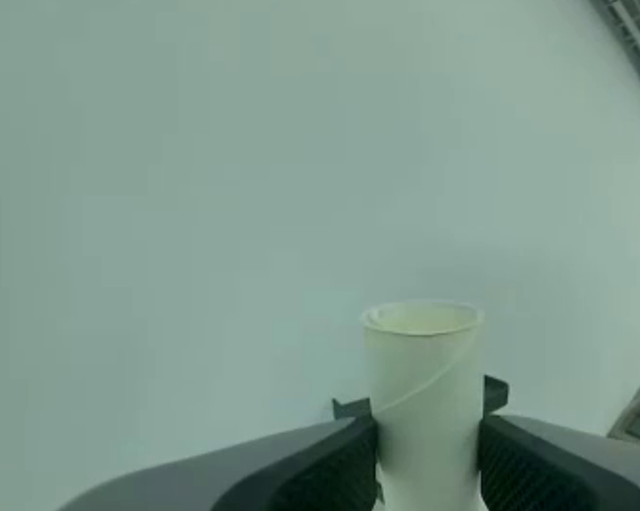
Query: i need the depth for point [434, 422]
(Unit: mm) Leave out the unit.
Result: 75
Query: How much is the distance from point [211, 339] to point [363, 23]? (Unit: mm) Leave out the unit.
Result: 384
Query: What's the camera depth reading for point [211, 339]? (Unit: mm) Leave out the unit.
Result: 251
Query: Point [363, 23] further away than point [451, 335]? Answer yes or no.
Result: Yes.
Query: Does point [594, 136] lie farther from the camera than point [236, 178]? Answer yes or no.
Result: Yes.
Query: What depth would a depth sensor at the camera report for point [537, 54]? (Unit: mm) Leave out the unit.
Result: 461
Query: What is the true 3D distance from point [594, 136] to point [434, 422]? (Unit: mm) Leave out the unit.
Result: 944
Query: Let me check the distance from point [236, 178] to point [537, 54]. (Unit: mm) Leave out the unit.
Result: 688
